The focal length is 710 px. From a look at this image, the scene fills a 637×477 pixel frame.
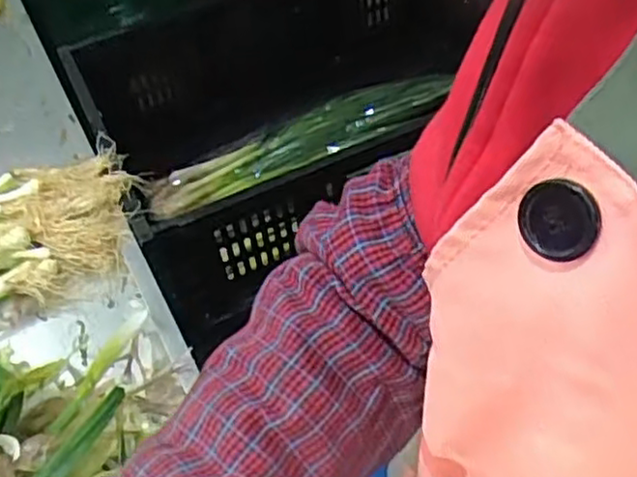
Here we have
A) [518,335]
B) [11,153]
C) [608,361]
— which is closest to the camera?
[608,361]

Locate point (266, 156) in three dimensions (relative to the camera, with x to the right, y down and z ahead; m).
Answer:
(-0.065, -0.102, 0.886)

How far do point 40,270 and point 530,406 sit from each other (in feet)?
1.74

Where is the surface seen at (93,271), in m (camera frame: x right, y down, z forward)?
(-0.215, 0.032, 0.672)

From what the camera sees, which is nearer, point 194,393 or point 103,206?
point 194,393

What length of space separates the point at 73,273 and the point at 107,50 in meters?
0.28

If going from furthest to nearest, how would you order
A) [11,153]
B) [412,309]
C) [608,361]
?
1. [11,153]
2. [412,309]
3. [608,361]

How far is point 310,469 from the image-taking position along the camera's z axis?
32.1cm

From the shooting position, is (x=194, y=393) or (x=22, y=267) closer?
(x=194, y=393)

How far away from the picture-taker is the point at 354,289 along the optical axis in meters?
0.33

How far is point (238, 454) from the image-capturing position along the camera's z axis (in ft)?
1.01

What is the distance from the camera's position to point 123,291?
66.4cm

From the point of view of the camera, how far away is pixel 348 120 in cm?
91.5

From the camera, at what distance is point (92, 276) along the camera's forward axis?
0.67m

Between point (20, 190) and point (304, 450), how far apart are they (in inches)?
19.04

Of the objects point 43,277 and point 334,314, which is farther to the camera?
point 43,277

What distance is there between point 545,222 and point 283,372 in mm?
159

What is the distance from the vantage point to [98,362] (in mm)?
618

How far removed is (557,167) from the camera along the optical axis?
0.20 metres

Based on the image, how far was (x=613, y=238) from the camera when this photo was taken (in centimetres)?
19.6

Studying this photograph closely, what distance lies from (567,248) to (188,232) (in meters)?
0.52

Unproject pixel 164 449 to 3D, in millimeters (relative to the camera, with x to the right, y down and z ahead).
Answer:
(-69, 95, 316)
